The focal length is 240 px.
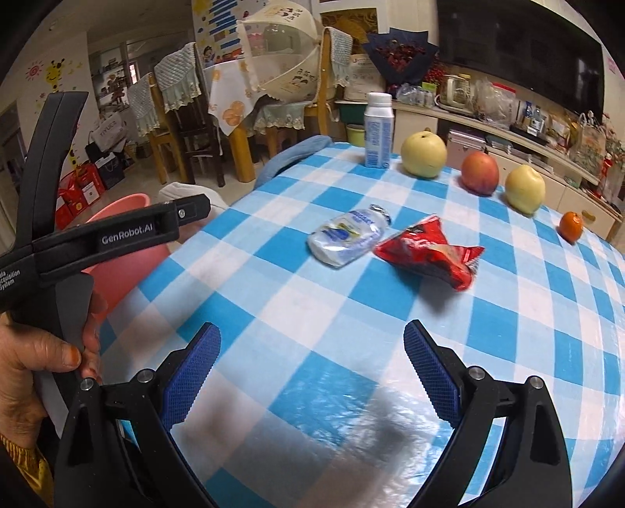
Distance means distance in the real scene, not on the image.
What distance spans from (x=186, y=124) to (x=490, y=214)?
5.384 ft

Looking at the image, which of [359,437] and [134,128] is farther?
[134,128]

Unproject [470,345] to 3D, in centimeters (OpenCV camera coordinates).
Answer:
(12.7, 7.1, 15.8)

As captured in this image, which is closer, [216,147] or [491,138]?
[491,138]

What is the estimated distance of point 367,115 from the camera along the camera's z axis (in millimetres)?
337

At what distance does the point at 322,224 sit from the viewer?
0.927 ft

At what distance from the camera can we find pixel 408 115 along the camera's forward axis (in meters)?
1.086

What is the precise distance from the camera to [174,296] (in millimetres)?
215

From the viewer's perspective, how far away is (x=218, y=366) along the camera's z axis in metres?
0.163

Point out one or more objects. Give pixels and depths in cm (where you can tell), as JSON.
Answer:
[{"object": "red apple", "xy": [480, 174], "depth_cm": 29.7}, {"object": "small orange", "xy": [571, 226]}]

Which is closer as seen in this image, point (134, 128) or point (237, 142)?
point (237, 142)

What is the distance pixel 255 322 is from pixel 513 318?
0.241m

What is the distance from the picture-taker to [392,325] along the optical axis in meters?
0.181

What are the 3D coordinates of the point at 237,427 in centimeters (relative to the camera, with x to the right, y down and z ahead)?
(-5.2, 11.5, 12.9)

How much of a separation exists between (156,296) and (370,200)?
29.2cm

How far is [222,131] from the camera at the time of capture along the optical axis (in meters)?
1.145

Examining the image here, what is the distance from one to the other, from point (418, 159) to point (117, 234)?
0.394m

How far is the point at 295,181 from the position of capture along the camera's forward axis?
1.223 ft
